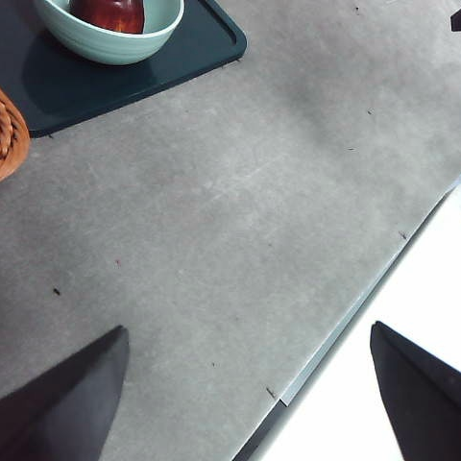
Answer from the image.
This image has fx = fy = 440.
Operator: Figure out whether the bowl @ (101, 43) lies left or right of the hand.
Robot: Left.
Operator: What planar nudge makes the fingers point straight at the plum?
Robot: Left by 108 mm; up by 109 mm.
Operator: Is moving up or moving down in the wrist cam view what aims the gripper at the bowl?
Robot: Up.
